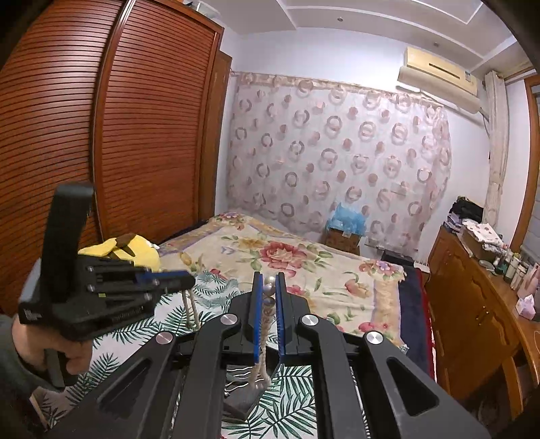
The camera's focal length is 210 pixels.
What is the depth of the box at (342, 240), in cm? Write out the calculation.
Actual size ≈ 31.8 cm
Edge pixels: (325, 235), (358, 245)
Apparent size = √((358 − 325)² + (245 − 235)²) = 34 px
Distance from the camera = focal length × actual size ÷ apparent size = 210 × 31.8 ÷ 34 = 196.4 cm
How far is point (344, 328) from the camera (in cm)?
74.5
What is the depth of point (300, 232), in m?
2.211
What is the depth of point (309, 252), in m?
1.281
